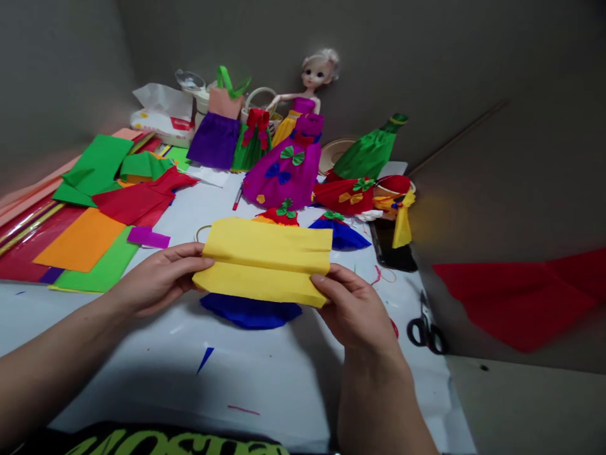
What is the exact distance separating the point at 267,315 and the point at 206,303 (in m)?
0.09

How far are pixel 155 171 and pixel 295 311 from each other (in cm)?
45.2

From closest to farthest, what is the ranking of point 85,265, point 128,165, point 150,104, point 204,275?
point 204,275 < point 85,265 < point 128,165 < point 150,104

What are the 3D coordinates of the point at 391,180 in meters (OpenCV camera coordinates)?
(0.208, -0.155, 0.571)

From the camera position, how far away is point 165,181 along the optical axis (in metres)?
0.36

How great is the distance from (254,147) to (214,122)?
0.369ft

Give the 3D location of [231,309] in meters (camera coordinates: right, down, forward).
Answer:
(-0.093, 0.147, 0.246)

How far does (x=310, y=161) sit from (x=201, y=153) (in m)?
0.27

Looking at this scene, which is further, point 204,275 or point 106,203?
point 106,203

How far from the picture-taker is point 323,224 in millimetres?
461

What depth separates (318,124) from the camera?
347mm

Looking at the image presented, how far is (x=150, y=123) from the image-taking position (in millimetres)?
419

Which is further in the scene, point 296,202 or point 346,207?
point 346,207

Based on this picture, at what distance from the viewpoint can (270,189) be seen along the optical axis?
1.325 ft

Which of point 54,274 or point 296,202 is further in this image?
point 296,202

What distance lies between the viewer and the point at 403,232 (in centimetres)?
51.9

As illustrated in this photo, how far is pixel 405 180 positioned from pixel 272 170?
36.2cm

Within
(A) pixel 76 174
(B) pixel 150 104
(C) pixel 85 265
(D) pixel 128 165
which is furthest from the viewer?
(B) pixel 150 104

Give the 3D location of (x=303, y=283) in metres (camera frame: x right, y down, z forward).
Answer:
(-0.001, 0.085, 0.232)

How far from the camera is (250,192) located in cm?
43.4

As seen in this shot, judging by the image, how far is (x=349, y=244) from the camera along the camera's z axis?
0.43 m

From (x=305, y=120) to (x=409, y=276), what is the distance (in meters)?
0.45

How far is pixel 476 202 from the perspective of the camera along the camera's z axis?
67.8cm
